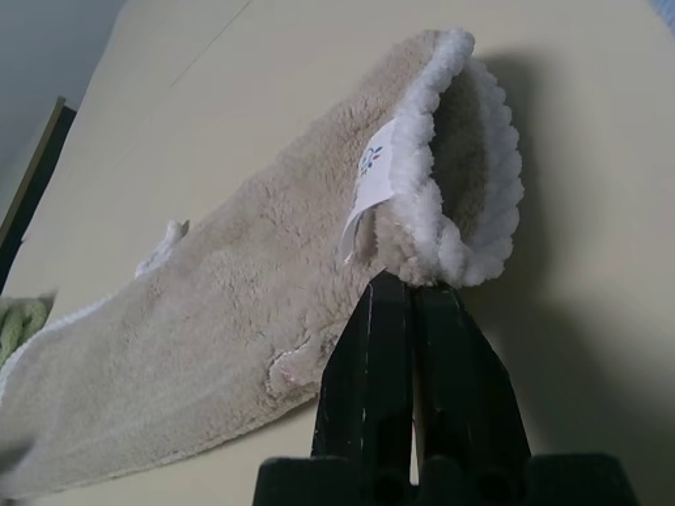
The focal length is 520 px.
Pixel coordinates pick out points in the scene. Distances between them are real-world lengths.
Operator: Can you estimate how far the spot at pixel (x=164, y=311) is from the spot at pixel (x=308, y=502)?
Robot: 20.9 cm
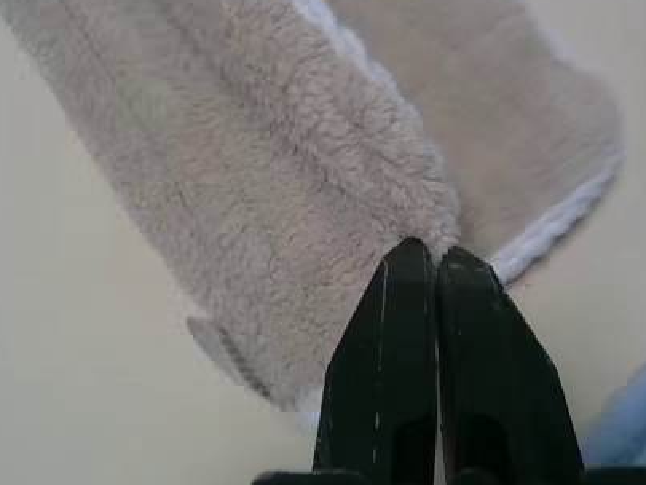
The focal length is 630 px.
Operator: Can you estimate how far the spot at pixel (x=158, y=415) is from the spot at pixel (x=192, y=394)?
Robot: 0.9 cm
